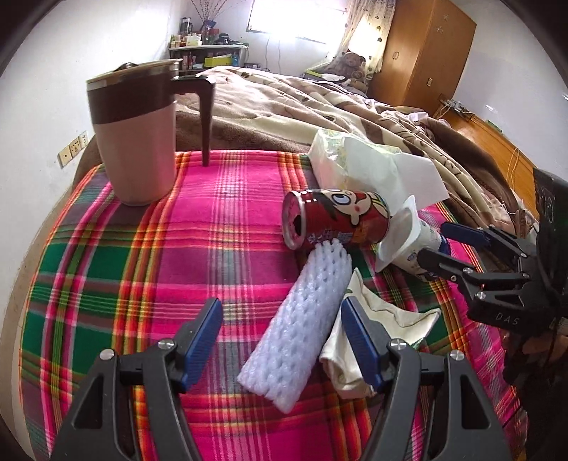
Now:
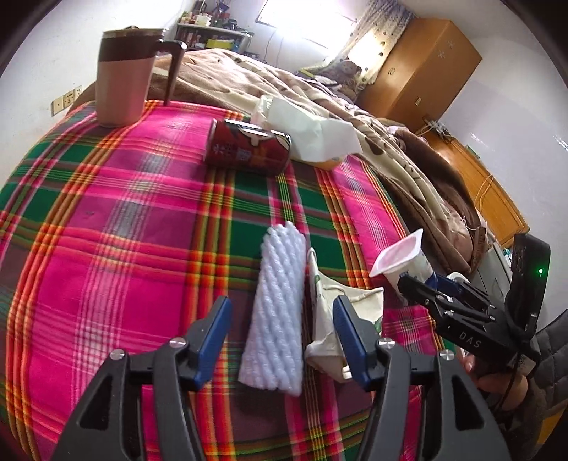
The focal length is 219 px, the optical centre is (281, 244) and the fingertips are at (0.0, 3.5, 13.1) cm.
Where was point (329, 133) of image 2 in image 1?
[405, 170]
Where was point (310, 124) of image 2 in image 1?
[386, 164]
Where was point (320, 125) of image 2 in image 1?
[394, 161]
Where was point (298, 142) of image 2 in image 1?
[383, 193]
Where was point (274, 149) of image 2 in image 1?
[375, 222]
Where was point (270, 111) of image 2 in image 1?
[348, 161]
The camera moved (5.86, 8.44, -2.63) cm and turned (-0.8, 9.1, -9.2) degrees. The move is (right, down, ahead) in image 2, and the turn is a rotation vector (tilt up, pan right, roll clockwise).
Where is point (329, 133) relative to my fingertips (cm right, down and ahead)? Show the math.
Match in image 1: (405, 170)
Lens distortion: too large to triangulate
Estimated depth ~ 25.8 cm
Right of the camera ~ 6.5 cm
Down from the camera ~ -14.8 cm
Offset = (right, down, depth) - fingertips = (6.5, -14.8, 25.8) - (0.0, 3.5, 13.1) = (6.5, -18.3, 12.7) cm
Would closing now pinch that exact spot? no
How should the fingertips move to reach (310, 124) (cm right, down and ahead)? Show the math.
Match in image 1: (386, 164)
Lens distortion: too large to triangulate
Estimated depth ~ 25.9 cm
Right of the camera ~ 3.9 cm
Down from the camera ~ -16.1 cm
Offset = (right, down, depth) - fingertips = (3.9, -16.1, 25.9) - (0.0, 3.5, 13.1) = (3.9, -19.6, 12.8) cm
Would closing now pinch that exact spot? no
